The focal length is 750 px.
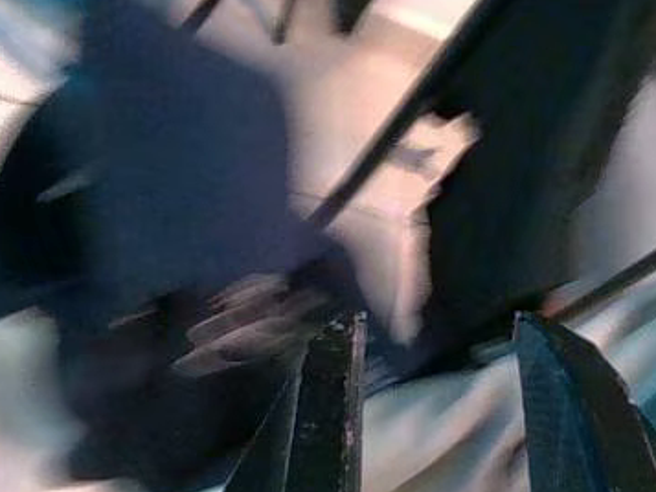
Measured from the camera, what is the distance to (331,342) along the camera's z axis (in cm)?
9.8

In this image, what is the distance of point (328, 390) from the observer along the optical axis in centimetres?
8.7

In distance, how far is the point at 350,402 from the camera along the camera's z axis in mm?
85

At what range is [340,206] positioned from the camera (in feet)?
1.989

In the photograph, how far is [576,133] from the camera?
1.135 feet

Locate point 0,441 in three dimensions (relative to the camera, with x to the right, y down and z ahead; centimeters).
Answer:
(-34.5, 20.7, 80.9)

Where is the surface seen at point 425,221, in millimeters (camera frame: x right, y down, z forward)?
(64, -17, 482)

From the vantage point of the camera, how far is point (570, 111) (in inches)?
13.54

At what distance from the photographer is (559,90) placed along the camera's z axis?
13.80 inches

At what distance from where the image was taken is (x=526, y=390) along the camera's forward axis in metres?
0.107

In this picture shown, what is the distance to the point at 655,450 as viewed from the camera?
0.262ft
